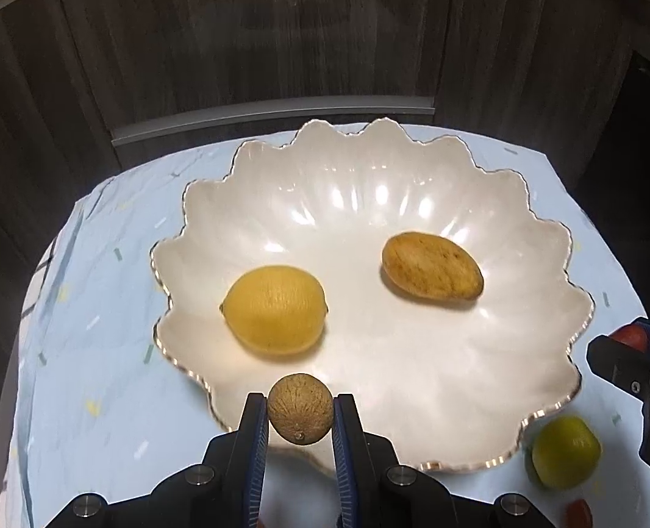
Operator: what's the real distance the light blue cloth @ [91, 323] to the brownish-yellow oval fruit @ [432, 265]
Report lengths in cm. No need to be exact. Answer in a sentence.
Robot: The actual distance between the light blue cloth @ [91, 323] and the brownish-yellow oval fruit @ [432, 265] is close to 26 centimetres.
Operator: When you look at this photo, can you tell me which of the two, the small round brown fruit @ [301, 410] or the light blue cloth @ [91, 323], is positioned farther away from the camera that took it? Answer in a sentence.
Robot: Between the small round brown fruit @ [301, 410] and the light blue cloth @ [91, 323], the greater distance from the camera belongs to the light blue cloth.
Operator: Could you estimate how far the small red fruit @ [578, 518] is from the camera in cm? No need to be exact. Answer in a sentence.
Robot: The depth of the small red fruit @ [578, 518] is 16 centimetres.
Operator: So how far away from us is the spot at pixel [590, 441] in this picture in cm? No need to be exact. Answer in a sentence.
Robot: The scene depth at the spot at pixel [590, 441] is 16 centimetres.
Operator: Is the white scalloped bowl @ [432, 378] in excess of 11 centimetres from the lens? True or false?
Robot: true
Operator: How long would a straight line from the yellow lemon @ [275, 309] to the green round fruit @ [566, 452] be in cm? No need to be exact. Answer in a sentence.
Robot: A straight line from the yellow lemon @ [275, 309] to the green round fruit @ [566, 452] would be 19 centimetres long.
